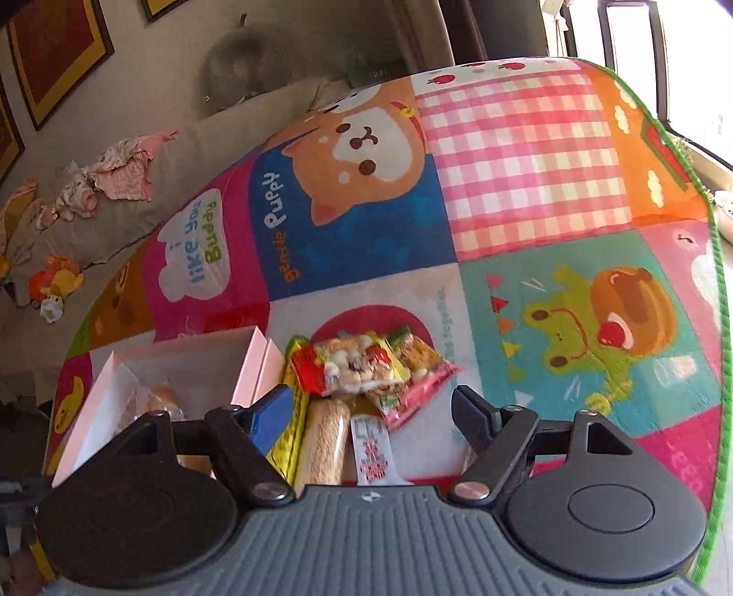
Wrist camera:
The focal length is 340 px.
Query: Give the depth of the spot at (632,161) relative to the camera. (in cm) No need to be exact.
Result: Maybe 25 centimetres.
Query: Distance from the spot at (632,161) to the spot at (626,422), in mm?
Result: Close to 264 millimetres.
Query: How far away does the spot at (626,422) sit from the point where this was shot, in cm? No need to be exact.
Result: 18 centimetres or so.
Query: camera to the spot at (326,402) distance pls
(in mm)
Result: Somewhere near 238 millimetres.
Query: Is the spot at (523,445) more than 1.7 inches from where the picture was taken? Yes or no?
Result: Yes
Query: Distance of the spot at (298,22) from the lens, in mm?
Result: The spot at (298,22) sits about 796 millimetres away.
